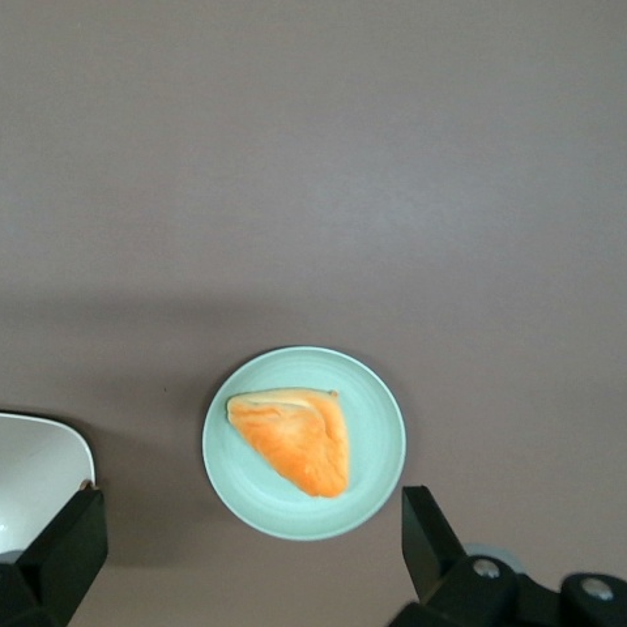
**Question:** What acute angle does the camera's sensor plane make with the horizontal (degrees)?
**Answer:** 8 degrees

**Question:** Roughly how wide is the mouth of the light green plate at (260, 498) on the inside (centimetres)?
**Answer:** 18.4cm

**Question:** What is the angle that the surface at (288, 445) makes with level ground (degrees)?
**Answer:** 6 degrees

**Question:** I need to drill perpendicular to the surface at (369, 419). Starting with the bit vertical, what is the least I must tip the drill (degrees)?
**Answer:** 10 degrees

